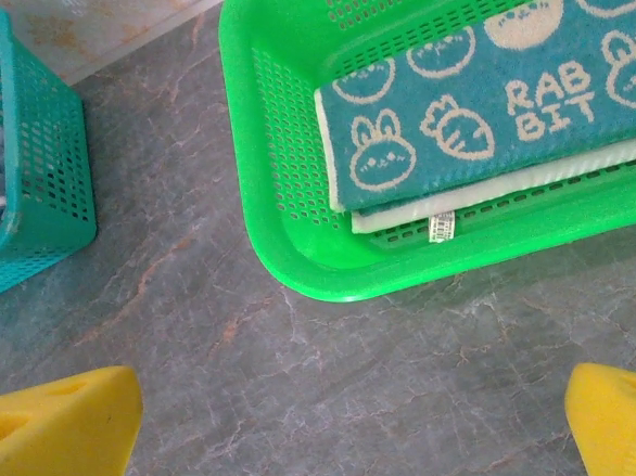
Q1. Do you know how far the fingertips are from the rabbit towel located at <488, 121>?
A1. 242 millimeters.

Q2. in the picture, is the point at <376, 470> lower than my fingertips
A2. Yes.

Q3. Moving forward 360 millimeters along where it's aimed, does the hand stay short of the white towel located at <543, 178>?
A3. No.

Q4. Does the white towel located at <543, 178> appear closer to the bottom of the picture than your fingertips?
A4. No.

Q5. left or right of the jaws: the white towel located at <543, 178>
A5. Right.

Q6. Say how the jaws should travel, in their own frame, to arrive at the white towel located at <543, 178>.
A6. 125 millimeters right; 20 millimeters down; 194 millimeters forward.

